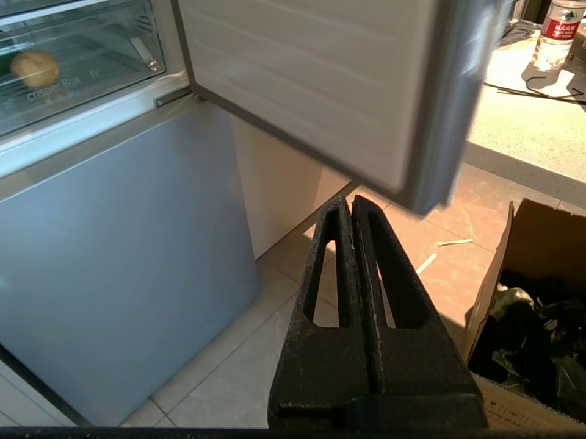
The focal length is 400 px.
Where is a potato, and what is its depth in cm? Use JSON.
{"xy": [35, 64], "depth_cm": 64.2}
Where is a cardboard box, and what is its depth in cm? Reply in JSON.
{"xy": [561, 244], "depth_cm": 114.8}
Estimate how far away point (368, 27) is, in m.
0.48
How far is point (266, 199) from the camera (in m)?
1.26
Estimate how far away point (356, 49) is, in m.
0.51
